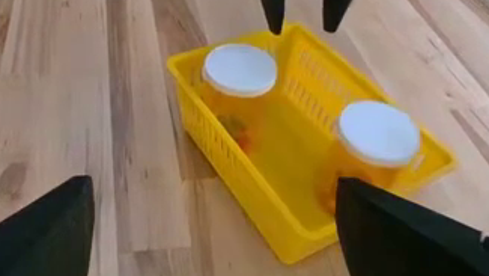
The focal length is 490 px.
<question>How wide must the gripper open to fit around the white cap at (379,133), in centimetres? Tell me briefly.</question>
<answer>Best guess: 4.4 cm.</answer>
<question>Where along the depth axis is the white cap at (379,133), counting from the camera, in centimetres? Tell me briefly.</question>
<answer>Maybe 26.7 cm.</answer>
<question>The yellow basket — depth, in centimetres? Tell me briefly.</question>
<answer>Approximately 26.0 cm.</answer>
